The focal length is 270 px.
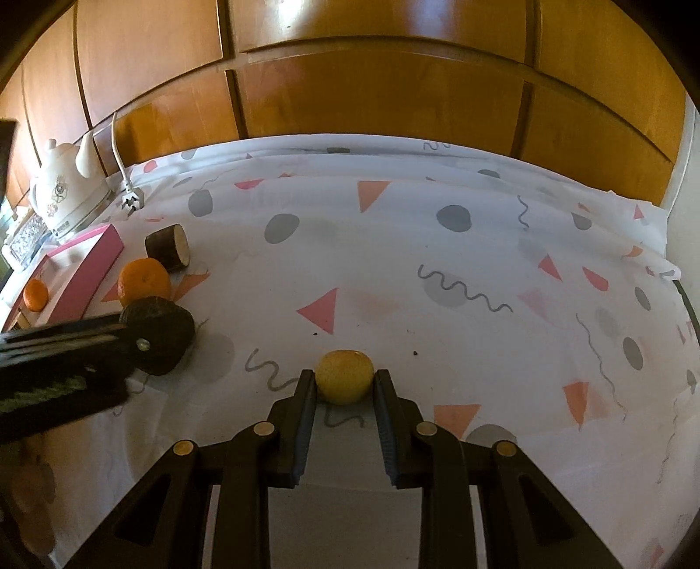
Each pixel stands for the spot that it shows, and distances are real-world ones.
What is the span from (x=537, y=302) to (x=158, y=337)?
23.5cm

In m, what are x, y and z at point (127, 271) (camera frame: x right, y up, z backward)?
(-0.144, 0.023, -0.136)

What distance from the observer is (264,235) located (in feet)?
0.65

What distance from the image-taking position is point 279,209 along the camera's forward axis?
8.35 inches

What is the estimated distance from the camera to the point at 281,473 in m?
0.06

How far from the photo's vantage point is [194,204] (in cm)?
22.2

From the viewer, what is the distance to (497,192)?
0.609 ft

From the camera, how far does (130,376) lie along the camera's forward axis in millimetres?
123

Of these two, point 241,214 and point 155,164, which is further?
point 155,164

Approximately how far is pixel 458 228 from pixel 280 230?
0.459ft

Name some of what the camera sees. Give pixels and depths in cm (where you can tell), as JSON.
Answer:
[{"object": "small yellow fruit", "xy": [344, 382], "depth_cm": 10.8}, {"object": "white kettle", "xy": [66, 193]}, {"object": "dark fruit", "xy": [160, 335], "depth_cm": 12.0}]

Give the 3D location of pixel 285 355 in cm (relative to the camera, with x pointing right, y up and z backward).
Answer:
(-3.0, -2.6, -13.6)

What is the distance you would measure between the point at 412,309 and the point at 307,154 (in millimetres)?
264

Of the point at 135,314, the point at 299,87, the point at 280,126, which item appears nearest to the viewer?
the point at 135,314

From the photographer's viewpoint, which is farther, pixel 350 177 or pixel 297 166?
pixel 297 166

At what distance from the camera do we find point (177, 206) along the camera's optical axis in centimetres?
22.7

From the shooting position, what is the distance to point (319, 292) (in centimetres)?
16.2

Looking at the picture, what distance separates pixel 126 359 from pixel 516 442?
0.20 meters
